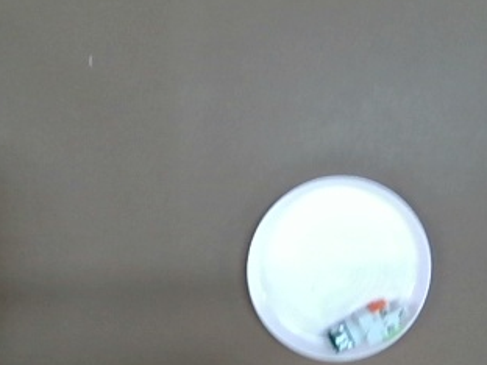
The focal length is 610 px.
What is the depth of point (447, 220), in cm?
62.0
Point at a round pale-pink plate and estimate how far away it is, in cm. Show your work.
Location: (331, 245)
Edges: (245, 268), (431, 268)
Size in the image = 431 - 245 = 186 px
Real size: about 18.9 cm
Distance from the camera = focal length * real size / size in the image = 610 * 18.9 / 186 = 62.0 cm
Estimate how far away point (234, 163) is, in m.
0.613
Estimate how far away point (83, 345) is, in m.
0.638
